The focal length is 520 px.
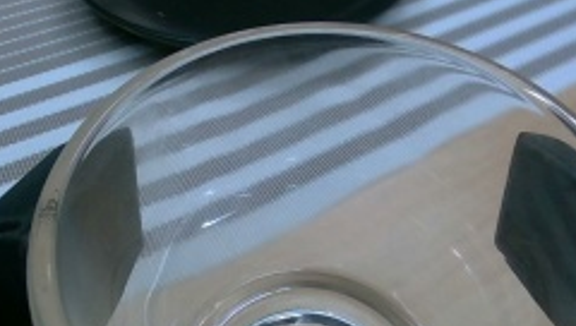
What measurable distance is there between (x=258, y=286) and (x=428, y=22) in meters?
0.24

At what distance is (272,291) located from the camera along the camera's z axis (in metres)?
0.13

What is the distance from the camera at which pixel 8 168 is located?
9.02 inches

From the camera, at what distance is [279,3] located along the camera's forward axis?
12.28 inches

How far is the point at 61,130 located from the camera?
24.5 cm

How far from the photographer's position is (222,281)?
0.13 meters

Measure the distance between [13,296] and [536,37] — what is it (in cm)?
32.3

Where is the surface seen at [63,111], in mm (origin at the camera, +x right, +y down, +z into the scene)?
(-112, -26, 254)

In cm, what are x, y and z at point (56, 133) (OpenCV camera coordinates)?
(-11.1, -1.4, 24.4)

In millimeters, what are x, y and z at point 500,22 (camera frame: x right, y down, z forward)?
(131, -87, 323)

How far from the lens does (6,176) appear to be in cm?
22.6

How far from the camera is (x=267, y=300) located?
0.426 feet

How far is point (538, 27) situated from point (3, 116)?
308 mm

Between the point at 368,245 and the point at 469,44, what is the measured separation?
21.5 cm

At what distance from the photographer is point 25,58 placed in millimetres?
279

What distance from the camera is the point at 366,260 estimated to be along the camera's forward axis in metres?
0.13
